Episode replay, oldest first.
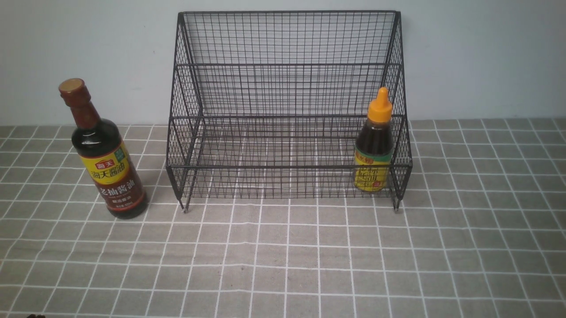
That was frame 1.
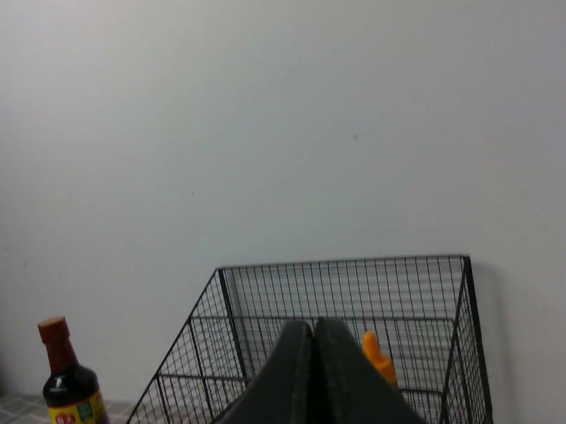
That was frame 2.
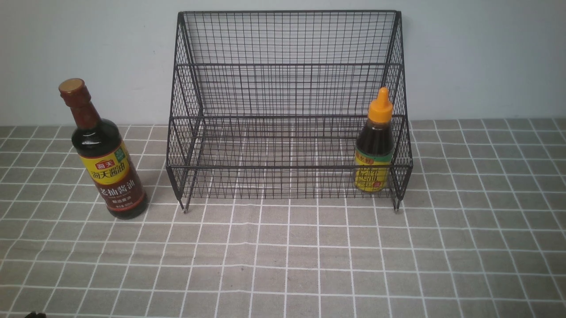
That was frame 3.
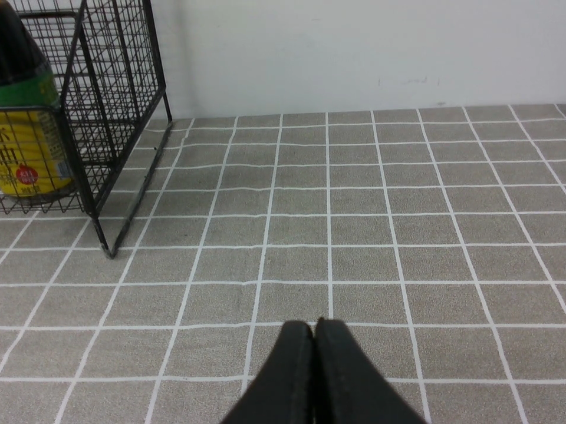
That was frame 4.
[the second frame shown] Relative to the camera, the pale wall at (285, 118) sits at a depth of 24.6 inches.
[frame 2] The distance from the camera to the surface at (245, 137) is 25.8 inches.
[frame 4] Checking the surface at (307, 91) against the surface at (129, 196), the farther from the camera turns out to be the surface at (307, 91).
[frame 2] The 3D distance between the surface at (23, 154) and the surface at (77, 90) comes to 6.3 inches.
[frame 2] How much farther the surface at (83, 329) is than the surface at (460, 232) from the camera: 12.2 inches.
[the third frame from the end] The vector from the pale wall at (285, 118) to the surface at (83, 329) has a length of 20.2 inches.
